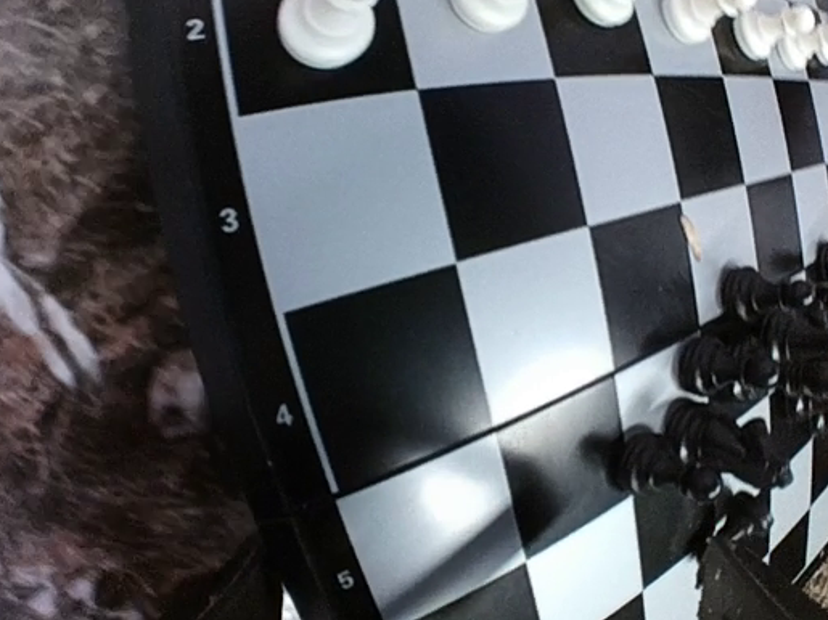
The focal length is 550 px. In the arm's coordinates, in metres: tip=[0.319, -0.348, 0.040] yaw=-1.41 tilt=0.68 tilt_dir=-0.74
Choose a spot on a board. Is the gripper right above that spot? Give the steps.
Board: pixel (444, 288)
Where the gripper would land: (469, 567)
Gap right in the picture ≈ -0.003 m
Gap up in the picture ≈ 0.055 m
Picture right, in the arm's axes = (cos(yaw), sin(yaw)) = (cos(-1.41), sin(-1.41)) = (0.160, -0.987)
Picture up, in the arm's axes = (-sin(yaw), cos(yaw)) = (0.987, 0.160)
Move = gap right × picture right + gap up × picture up = -0.003 × (0.160, -0.987) + 0.055 × (0.987, 0.160) = (0.054, 0.012) m
New position = tip + move = (0.319, -0.348) + (0.054, 0.012) = (0.373, -0.336) m
Length of the move = √(0.054² + 0.012²) = 0.055 m
Lined up (within 0.02 m)? 0.055 ≥ 0.02, so no
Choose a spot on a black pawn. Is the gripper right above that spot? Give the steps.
Black pawn: pixel (751, 296)
Where the gripper would land: (469, 567)
Gap right in the picture ≈ 0.081 m
Gap up in the picture ≈ 0.051 m
Picture right, in the arm's axes = (cos(yaw), sin(yaw)) = (cos(-1.41), sin(-1.41)) = (0.160, -0.987)
Picture up, in the arm's axes = (-sin(yaw), cos(yaw)) = (0.987, 0.160)
Move = gap right × picture right + gap up × picture up = 0.081 × (0.160, -0.987) + 0.051 × (0.987, 0.160) = (0.063, -0.072) m
New position = tip + move = (0.319, -0.348) + (0.063, -0.072) = (0.382, -0.420) m
Length of the move = √(0.063² + (-0.072)²) = 0.096 m
Lined up (within 0.02 m)? 0.096 ≥ 0.02, so no
